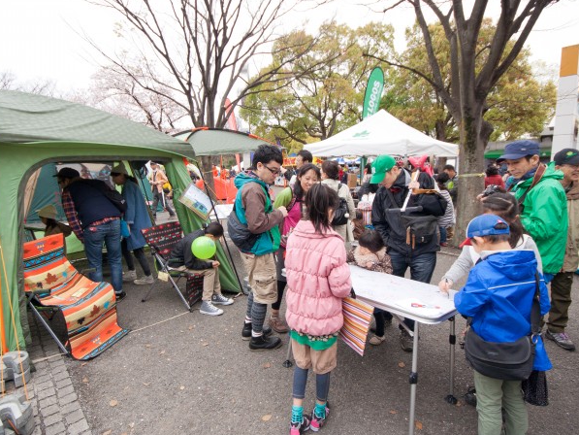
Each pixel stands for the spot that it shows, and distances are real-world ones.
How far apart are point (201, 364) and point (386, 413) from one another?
169 cm

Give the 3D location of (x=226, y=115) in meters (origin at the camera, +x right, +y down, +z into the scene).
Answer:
(-2.19, -3.55, 11.15)

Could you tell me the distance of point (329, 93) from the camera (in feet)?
67.8

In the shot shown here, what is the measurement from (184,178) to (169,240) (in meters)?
0.91

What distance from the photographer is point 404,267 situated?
10.5ft

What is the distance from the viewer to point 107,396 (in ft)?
8.85

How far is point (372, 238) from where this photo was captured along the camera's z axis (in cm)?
308

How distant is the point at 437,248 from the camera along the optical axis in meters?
3.02

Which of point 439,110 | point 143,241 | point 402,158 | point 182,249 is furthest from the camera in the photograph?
point 439,110

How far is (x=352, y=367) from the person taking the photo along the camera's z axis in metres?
2.97

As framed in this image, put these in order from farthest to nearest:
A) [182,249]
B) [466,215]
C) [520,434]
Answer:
[466,215], [182,249], [520,434]

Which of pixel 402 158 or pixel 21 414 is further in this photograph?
pixel 402 158

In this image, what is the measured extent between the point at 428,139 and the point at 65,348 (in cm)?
679

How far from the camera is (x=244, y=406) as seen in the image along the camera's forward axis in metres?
2.54

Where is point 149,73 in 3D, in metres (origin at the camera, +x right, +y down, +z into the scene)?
(-5.20, -5.36, 11.87)

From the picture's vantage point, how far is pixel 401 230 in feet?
9.82

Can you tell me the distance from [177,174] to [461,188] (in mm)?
5277

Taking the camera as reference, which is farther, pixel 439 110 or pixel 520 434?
pixel 439 110

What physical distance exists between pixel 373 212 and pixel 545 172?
4.52ft

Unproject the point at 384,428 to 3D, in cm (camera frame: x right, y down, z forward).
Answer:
(66, 146, 229)

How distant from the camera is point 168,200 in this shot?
14.3m

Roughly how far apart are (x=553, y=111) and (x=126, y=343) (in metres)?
24.9

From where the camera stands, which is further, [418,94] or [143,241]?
[418,94]
